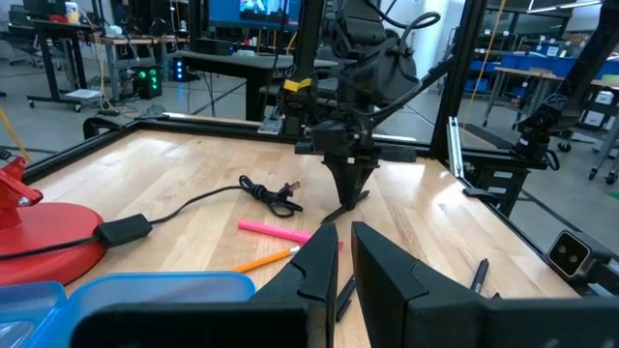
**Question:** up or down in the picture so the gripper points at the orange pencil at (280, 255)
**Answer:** Down.

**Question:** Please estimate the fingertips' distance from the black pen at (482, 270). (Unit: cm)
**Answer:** About 34.2 cm.

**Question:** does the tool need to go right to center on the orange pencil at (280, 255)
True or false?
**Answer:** False.

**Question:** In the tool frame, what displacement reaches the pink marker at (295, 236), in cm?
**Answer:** Left 3.2 cm, down 15.4 cm, forward 25.7 cm.

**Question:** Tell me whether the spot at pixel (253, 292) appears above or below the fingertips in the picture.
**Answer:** Below.

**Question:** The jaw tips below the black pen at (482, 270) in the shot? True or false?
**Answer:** False.

